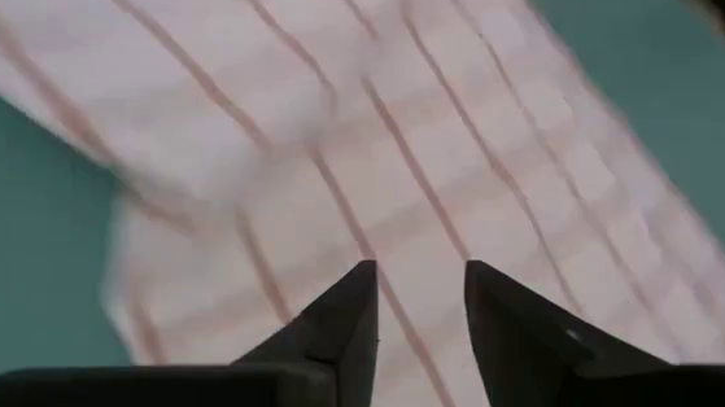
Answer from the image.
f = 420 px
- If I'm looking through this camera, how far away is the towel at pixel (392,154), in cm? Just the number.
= 27.6
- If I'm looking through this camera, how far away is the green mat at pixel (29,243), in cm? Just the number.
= 19.4
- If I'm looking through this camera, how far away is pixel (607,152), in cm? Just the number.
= 34.2
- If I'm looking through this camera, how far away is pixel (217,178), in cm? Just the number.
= 23.4
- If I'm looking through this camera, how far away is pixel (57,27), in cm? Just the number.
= 22.8
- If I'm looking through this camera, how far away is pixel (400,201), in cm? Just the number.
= 26.4
